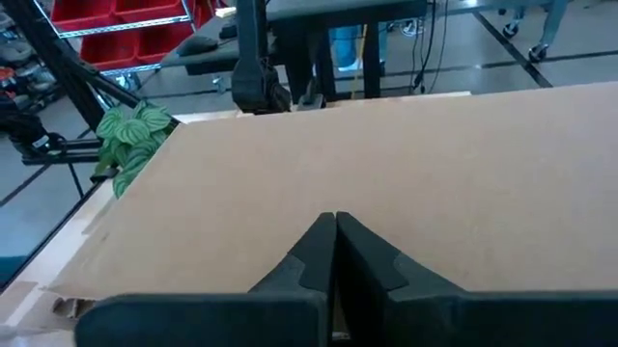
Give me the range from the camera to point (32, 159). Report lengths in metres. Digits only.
0.716
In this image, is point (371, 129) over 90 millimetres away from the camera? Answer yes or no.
yes
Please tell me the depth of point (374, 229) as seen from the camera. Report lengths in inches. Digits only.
4.9
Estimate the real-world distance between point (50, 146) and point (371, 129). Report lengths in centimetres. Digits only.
83.8
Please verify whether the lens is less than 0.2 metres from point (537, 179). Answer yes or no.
yes
